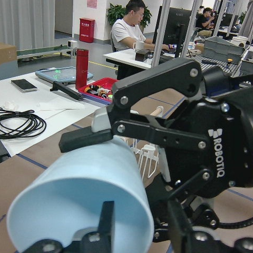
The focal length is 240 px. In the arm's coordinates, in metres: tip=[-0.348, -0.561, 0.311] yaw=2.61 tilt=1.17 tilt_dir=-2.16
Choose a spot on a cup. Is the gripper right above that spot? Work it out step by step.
Cup: pixel (80, 203)
Where the gripper would land: (145, 215)
Error right in the image: about -0.044 m
Error up in the image: about 0.018 m
Image right, in the arm's axes = (cos(yaw), sin(yaw)) = (cos(2.61), sin(2.61)) = (-0.862, 0.507)
Image up, in the arm's axes = (-sin(yaw), cos(yaw)) = (-0.507, -0.862)
Move = error right * image right + error up * image up = -0.044 * (-0.862, 0.507) + 0.018 * (-0.507, -0.862) = (0.029, -0.038) m
Goal = tip + move = (-0.348, -0.561) + (0.029, -0.038) = (-0.319, -0.599) m
Length of the move = sqrt(0.029^2 + (-0.038)^2) = 0.048 m
Lined up (within 0.02 m)? 0.048 >= 0.02, so no
